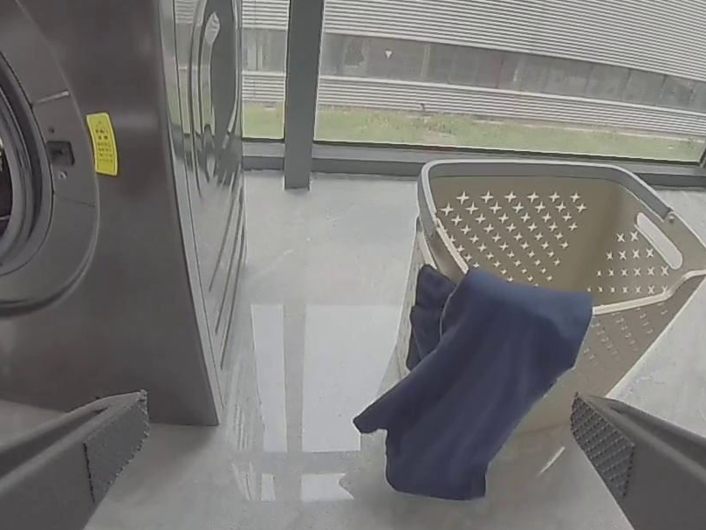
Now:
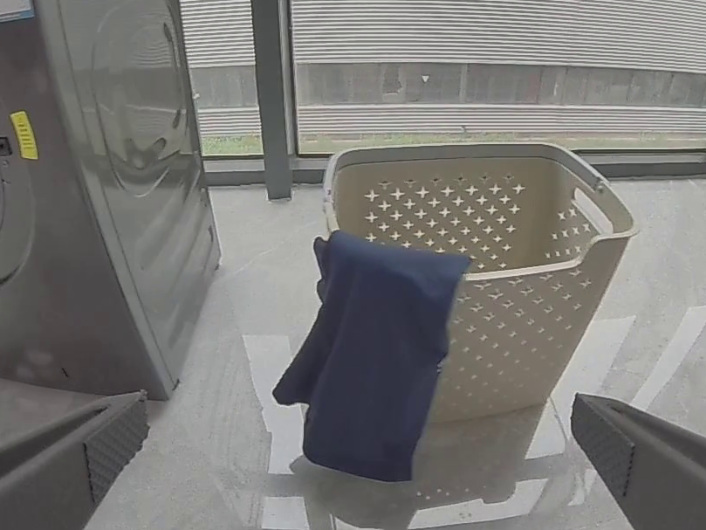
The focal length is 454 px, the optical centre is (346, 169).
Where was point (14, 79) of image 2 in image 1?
[95, 71]
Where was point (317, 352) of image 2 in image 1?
[427, 384]
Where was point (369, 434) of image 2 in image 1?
[463, 459]
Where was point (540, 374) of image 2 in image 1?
[599, 389]
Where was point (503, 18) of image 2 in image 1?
[537, 21]
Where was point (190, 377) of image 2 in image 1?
[234, 397]
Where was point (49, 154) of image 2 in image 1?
[135, 170]
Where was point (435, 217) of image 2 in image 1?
[500, 232]
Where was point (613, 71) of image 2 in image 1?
[628, 82]
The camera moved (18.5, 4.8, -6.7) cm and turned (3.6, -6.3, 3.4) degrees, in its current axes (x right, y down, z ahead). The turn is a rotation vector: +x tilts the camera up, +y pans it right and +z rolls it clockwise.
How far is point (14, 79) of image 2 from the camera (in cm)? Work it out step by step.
In image 1: (95, 71)
Lens distortion: too large to triangulate
Depth by eye ≈ 38.7 cm
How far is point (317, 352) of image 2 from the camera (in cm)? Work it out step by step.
In image 1: (427, 384)
Lens distortion: too large to triangulate
Depth by eye ≈ 49.9 cm
